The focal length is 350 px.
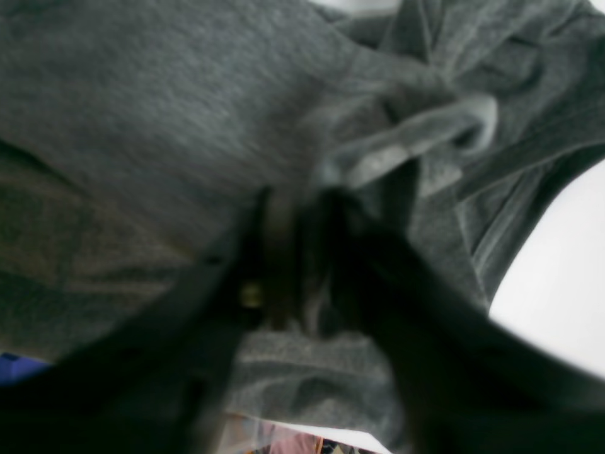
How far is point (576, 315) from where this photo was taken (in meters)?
0.183

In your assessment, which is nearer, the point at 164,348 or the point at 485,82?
the point at 164,348

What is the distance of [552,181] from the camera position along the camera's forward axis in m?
0.144

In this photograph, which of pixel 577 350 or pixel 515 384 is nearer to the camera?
pixel 515 384

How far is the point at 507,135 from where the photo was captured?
142 millimetres

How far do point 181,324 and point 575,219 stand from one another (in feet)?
0.639

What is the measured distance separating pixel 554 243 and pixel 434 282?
144 millimetres

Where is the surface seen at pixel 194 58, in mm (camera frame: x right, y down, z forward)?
(-41, -65, 134)

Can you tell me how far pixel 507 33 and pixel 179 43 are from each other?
0.419ft

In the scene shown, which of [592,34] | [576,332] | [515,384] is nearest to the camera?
[515,384]

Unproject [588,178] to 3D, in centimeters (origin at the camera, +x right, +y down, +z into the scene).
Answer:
(14.2, -2.4, 16.6)

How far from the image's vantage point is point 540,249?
175 millimetres

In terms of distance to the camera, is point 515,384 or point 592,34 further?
point 592,34

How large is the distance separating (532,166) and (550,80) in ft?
0.115

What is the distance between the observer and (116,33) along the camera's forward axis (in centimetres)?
13.3

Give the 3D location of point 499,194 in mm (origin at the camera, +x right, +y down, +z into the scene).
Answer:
(85, -14, 146)

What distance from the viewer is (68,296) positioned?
0.517 ft

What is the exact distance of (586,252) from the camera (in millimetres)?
175

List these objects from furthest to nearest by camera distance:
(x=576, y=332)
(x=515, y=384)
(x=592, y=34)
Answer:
(x=576, y=332) → (x=592, y=34) → (x=515, y=384)

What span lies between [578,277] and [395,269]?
0.162 metres

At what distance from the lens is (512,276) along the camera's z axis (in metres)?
0.178

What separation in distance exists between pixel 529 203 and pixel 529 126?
1.28 inches

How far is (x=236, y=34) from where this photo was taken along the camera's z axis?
0.133 meters
